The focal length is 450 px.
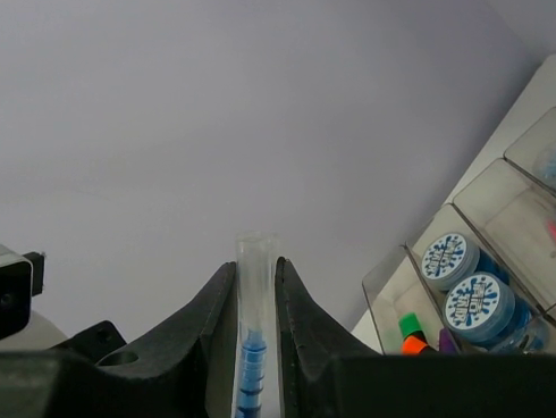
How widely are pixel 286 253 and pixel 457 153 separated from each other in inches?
12.27

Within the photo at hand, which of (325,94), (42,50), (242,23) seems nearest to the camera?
(42,50)

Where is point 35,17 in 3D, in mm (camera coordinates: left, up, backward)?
(282, 222, -516)

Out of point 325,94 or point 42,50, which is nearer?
point 42,50

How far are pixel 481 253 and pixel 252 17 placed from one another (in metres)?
0.41

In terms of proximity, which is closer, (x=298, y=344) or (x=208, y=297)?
(x=298, y=344)

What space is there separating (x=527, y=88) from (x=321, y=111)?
325mm

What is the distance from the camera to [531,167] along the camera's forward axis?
0.49 meters

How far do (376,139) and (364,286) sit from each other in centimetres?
21.5

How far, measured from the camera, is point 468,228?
1.747 feet

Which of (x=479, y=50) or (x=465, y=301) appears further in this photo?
(x=479, y=50)

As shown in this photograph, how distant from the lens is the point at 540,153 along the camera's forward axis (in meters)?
0.49

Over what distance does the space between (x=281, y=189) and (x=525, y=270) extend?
1.031 ft

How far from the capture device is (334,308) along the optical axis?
2.207ft

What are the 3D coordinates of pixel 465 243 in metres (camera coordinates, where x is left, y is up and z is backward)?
(-0.196, -0.036, -0.468)

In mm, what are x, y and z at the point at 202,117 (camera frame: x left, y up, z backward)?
(99, 119, -586)

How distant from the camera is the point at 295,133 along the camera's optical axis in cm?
62.3

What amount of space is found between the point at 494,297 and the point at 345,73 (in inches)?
14.59

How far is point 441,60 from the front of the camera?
0.67 metres

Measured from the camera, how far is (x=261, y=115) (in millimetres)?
607

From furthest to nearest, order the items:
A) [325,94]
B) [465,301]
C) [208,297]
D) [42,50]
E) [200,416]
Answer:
[325,94], [42,50], [465,301], [208,297], [200,416]

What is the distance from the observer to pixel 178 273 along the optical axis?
60.2 cm

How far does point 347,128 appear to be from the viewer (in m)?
0.64
